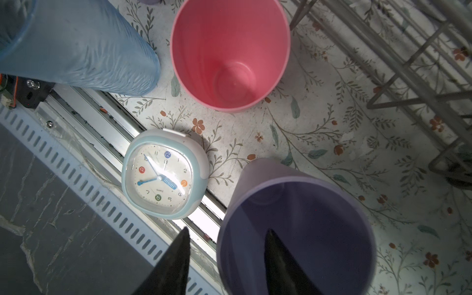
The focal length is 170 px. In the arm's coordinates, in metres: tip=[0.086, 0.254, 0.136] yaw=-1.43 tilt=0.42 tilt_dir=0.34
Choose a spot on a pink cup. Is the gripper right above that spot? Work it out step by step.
Pink cup: at (248, 64)
Going straight down, the gripper lands at: (225, 238)
Offset right in the image ≈ 0.018 m
Offset up in the image ≈ 0.135 m
Image right, in the arm's axes = (cos(yaw), sin(yaw)) = (cos(-1.43), sin(-1.43)) = (0.140, -0.990)
Image up, in the arm's axes = (-sin(yaw), cos(yaw)) = (0.990, 0.140)
Move = offset right · image right + offset up · image up = 0.018 · (0.140, -0.990) + 0.135 · (0.990, 0.140) = (0.136, 0.001) m
Target = tip + move = (0.086, 0.254) + (0.136, 0.001) = (0.222, 0.255) m
Distance to move = √(0.136² + 0.001²) = 0.136 m
Lined up (within 0.02 m)? 0.136 ≥ 0.02, so no
